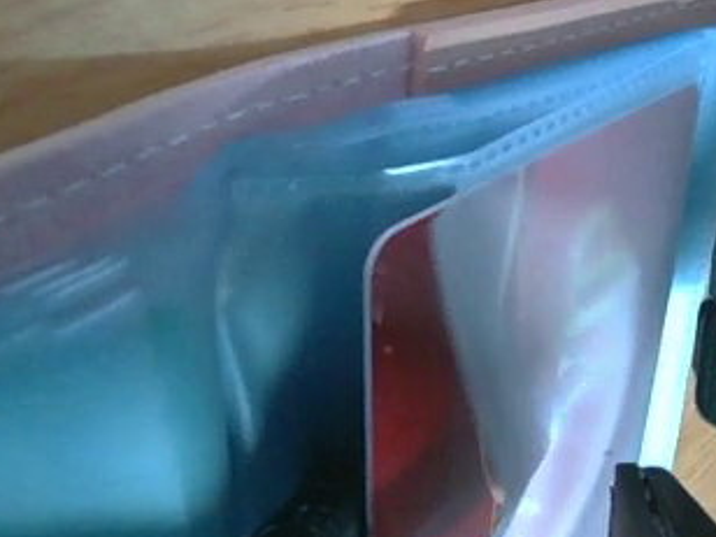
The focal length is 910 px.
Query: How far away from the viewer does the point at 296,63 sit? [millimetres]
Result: 74
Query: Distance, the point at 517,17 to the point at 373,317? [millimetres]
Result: 35
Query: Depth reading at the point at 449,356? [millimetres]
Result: 86
